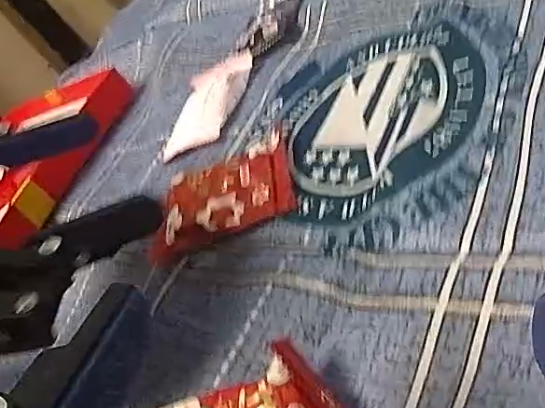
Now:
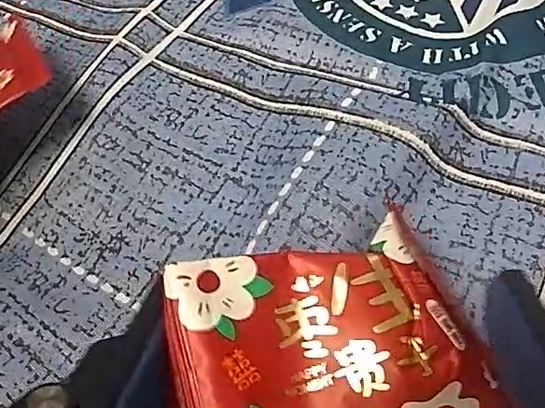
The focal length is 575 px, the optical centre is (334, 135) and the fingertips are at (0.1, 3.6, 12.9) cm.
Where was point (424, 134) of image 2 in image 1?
[330, 281]
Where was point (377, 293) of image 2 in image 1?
[259, 407]
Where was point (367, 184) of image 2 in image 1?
[290, 330]
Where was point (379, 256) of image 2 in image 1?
[264, 381]
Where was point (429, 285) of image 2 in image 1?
[300, 394]
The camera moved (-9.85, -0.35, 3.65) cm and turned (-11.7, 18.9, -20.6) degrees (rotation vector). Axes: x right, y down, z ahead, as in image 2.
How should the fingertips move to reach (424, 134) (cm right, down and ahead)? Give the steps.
Match in image 1: (330, 281)
Lens distortion: small
Corrected for the turn = (330, 281) rotated by (11.7, -18.9, 20.6) degrees = (106, 122)
Disparity in x = 106 - 424 = -318 px
Pixels from centre = 106 - 334 = -228 px
Depth = (focal length * move right - pixels from centre * move ahead) / disparity = (575 * (-9.85) - (-228) * 3.65) / (-318) = (-5663.75 - (-832.2)) / (-318) = -4831.55 / (-318) = 15.2 cm
Right of the camera = (x - centre x) * depth / focal length = (424 - 334) * 15.2 / 575 = 2.4 cm
Down from the camera = (y - centre y) * depth / focal length = (134 - 135) * 15.2 / 575 = 0.0 cm
From the fingertips = (right, down, depth) - fingertips = (2.4, 0.0, 15.2) - (0.1, 3.6, 12.9) = (2.3, -3.6, 2.3) cm
Between the fingers? no
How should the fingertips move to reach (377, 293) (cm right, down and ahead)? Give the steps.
Match in image 1: (259, 407)
Lens distortion: noticeable, but triangulation still works here
Corrected for the turn = (259, 407) rotated by (11.7, -18.9, 20.6) degrees = (-14, 220)
Disparity in x = -14 - 377 = -391 px
Pixels from centre = -14 - 334 = -348 px
Depth = (focal length * move right - pixels from centre * move ahead) / disparity = (575 * (-9.85) - (-348) * 3.65) / (-391) = (-5663.75 - (-1270.2)) / (-391) = -4393.55 / (-391) = 11.2 cm
Right of the camera = (x - centre x) * depth / focal length = (377 - 334) * 11.2 / 575 = 0.8 cm
Down from the camera = (y - centre y) * depth / focal length = (293 - 135) * 11.2 / 575 = 3.1 cm
From the fingertips = (right, down, depth) - fingertips = (0.8, 3.1, 11.2) - (0.1, 3.6, 12.9) = (0.7, -0.5, -1.7) cm
Between the fingers? yes
